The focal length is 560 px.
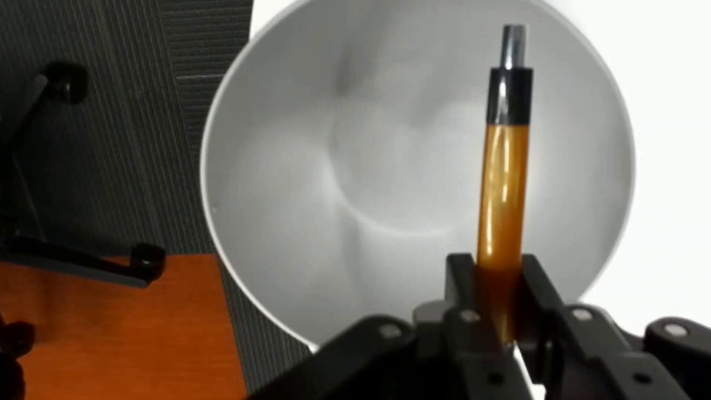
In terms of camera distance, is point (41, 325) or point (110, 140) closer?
point (110, 140)

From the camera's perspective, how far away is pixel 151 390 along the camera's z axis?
134.0cm

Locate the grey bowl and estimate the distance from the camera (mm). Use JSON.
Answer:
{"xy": [277, 181], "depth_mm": 263}

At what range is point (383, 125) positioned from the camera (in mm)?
277

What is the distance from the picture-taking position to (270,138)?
9.95 inches

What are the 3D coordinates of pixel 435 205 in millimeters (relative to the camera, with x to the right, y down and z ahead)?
(41, 3, 287)

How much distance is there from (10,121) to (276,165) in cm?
95.1

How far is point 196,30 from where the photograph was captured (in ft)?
3.31

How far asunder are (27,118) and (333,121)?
93.1 cm

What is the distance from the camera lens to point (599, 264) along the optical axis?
22.8cm

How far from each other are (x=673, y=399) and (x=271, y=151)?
19.9cm

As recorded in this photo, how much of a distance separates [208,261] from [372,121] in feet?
3.19

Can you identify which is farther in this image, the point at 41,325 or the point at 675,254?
the point at 41,325

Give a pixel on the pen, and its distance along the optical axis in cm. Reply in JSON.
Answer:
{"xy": [504, 174], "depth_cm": 14.4}

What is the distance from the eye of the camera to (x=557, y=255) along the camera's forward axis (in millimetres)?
252

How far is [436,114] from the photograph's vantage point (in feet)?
0.89

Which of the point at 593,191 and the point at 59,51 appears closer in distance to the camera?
the point at 593,191

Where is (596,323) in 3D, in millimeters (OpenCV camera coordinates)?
(54, 27, 121)

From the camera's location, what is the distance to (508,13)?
214 mm
